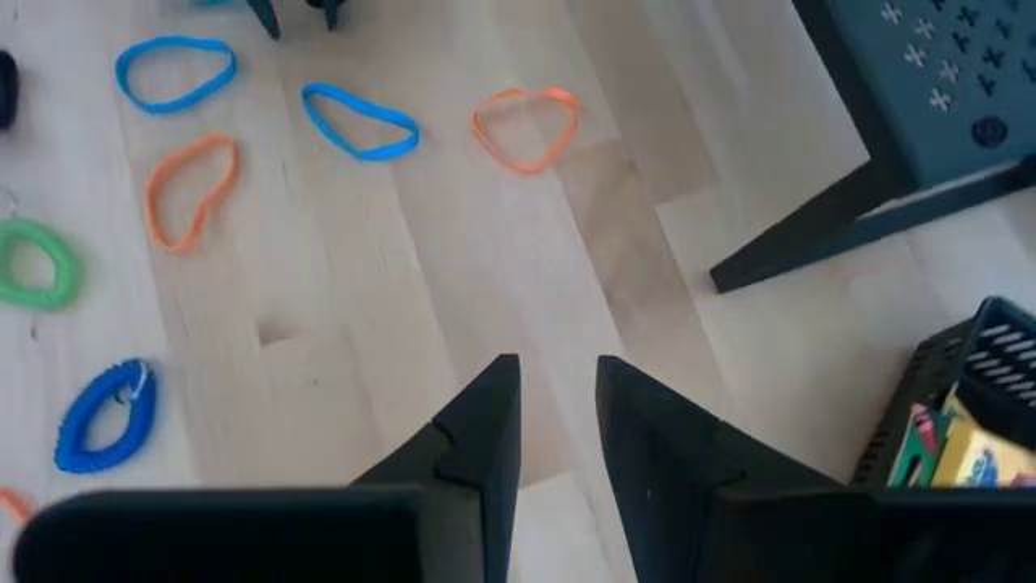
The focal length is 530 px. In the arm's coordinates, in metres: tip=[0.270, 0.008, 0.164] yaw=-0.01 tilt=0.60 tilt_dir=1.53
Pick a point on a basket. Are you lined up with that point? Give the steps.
Basket: pixel (994, 342)
Spot straight below the gripper: (529, 401)
Error right in the picture ≈ 0.241 m
Error up in the picture ≈ 0.028 m
Picture right, in the arm's axes = (cos(yaw), sin(yaw)) = (cos(-0.01), sin(-0.01)) = (1.000, -0.010)
Picture up, in the arm's axes = (-sin(yaw), cos(yaw)) = (0.010, 1.000)
Move = error right × picture right + error up × picture up = 0.241 × (1.000, -0.010) + 0.028 × (0.010, 1.000) = (0.241, 0.026) m
Target = tip + move = (0.270, 0.008) + (0.241, 0.026) = (0.511, 0.034) m
Distance to move = √(0.241² + 0.026²) = 0.242 m
Lined up (within 0.02 m)? 0.242 ≥ 0.02, so no
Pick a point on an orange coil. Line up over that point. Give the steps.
Orange coil: pixel (214, 140)
Spot straight below the gripper: (529, 401)
Error right in the picture ≈ -0.184 m
Error up in the picture ≈ 0.148 m
Picture right, in the arm's axes = (cos(yaw), sin(yaw)) = (cos(-0.01), sin(-0.01)) = (1.000, -0.010)
Picture up, in the arm's axes = (-sin(yaw), cos(yaw)) = (0.010, 1.000)
Move = error right × picture right + error up × picture up = -0.184 × (1.000, -0.010) + 0.148 × (0.010, 1.000) = (-0.183, 0.150) m
Target = tip + move = (0.270, 0.008) + (-0.183, 0.150) = (0.087, 0.158) m
Distance to move = √((-0.183)² + 0.150²) = 0.237 m
Lined up already (within 0.02 m)? 0.237 ≥ 0.02, so no
